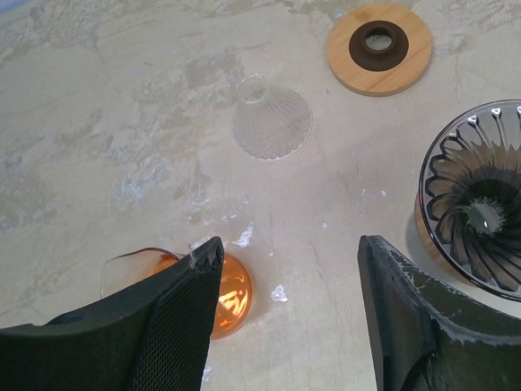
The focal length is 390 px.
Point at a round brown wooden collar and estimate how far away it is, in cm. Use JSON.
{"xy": [377, 73], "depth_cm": 43.8}
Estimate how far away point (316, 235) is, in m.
0.409
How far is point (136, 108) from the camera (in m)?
0.479
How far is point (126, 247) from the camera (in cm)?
43.2
